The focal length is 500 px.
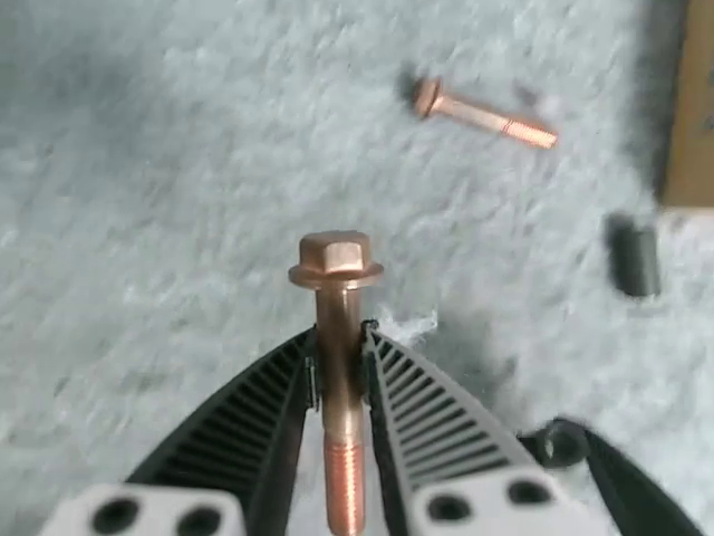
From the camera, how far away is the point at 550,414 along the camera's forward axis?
0.857ft

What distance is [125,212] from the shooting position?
0.754 feet

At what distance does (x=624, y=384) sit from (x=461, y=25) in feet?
0.652

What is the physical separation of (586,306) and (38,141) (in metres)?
0.271

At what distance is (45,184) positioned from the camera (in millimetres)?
226

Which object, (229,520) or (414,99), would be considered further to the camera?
(414,99)

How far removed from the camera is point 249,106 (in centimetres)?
23.1

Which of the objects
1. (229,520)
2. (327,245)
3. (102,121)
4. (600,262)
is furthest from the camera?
(600,262)

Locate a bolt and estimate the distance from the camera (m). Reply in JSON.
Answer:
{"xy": [336, 269], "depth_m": 0.115}

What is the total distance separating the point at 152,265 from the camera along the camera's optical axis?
0.233 meters

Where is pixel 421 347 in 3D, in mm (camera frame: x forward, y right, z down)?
(250, 32, 40)

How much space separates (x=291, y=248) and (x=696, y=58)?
8.72 inches

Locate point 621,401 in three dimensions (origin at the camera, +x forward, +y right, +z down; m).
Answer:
(0.265, 0.139, 0.070)

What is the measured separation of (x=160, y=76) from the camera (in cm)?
22.6

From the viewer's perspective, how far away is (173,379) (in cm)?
23.9

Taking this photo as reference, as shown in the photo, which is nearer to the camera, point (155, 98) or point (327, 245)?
point (327, 245)

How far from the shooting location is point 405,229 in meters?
0.244

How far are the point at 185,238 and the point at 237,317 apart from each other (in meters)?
0.044
